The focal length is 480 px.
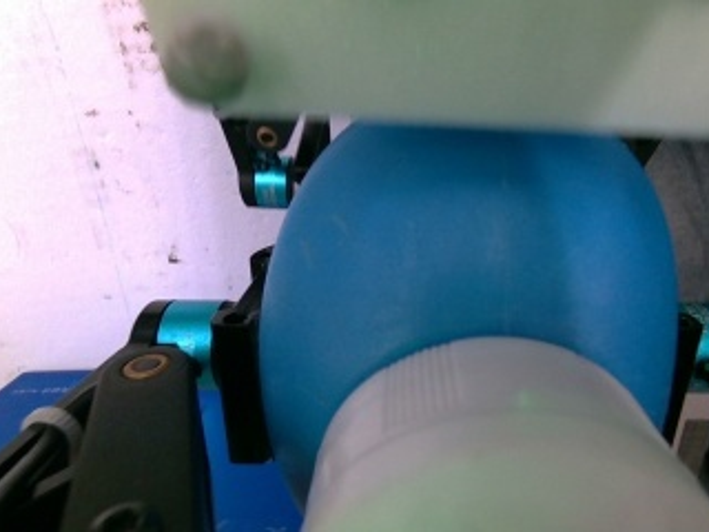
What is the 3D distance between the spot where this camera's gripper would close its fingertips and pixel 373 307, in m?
0.04

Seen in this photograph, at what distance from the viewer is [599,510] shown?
4.6 cm

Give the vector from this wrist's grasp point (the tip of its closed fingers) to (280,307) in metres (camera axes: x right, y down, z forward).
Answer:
(-0.031, 0.000, -0.027)

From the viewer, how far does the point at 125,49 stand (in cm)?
29.5

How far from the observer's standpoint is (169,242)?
1.104 feet

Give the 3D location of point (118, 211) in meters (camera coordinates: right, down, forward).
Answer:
(-0.156, -0.036, 0.330)

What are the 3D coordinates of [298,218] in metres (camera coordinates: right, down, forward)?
(-0.010, -0.008, 0.086)

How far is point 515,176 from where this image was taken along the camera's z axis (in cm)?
7.7

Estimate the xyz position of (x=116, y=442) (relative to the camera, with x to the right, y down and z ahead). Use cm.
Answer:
(-3.2, 2.4, 6.8)

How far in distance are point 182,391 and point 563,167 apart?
0.07 m

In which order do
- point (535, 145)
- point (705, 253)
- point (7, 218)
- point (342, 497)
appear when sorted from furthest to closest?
point (705, 253), point (7, 218), point (535, 145), point (342, 497)

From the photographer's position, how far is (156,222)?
0.33 meters

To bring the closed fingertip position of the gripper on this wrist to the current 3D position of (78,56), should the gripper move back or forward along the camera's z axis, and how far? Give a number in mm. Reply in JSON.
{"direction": "forward", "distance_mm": 185}

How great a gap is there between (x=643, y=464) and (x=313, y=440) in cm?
5.1

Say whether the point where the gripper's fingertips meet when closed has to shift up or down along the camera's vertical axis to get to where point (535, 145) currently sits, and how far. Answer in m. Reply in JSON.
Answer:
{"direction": "up", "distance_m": 0.028}

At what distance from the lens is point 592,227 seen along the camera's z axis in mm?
76

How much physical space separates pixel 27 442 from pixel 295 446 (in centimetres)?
4.2

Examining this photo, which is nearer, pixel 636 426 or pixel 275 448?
pixel 636 426

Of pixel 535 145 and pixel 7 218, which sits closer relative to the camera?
pixel 535 145

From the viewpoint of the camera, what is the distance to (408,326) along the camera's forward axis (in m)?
0.07

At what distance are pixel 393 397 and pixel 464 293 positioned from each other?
20mm

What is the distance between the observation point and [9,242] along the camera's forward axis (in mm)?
341

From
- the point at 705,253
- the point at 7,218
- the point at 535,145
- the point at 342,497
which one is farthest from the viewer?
the point at 705,253

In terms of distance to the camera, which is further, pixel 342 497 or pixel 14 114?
pixel 14 114

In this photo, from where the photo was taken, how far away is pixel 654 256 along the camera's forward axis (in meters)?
0.08

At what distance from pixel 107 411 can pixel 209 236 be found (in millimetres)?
270

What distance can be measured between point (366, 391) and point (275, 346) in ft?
0.07
